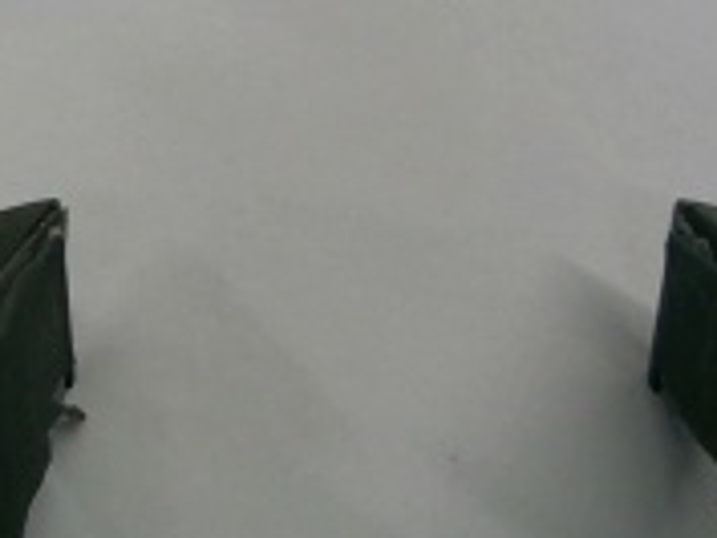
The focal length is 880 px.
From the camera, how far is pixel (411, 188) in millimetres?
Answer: 119
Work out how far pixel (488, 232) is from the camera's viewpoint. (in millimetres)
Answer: 117
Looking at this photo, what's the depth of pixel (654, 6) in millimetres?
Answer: 137
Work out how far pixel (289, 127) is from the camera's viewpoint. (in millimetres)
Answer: 122
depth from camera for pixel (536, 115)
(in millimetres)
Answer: 126
